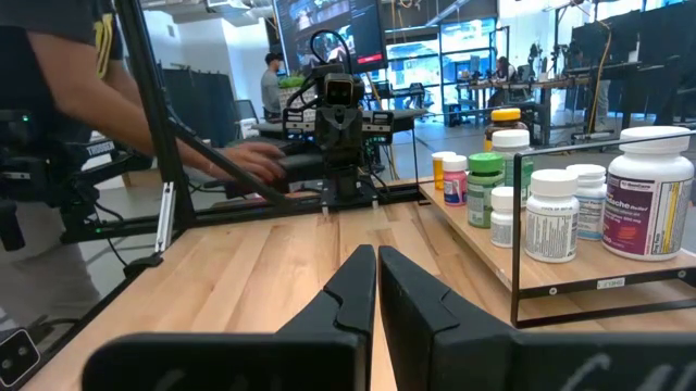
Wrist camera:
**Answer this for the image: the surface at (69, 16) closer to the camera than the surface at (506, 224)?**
no

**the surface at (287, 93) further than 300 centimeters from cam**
no

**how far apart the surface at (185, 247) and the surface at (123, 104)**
32.1 centimeters

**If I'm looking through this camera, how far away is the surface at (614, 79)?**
363.5 centimeters

